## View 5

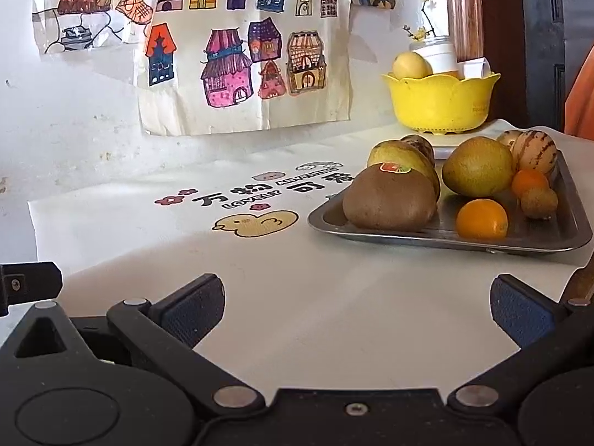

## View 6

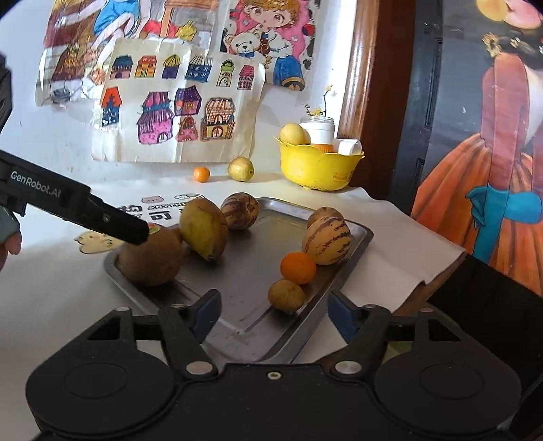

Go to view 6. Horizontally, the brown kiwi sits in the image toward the left.
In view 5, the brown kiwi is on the right.
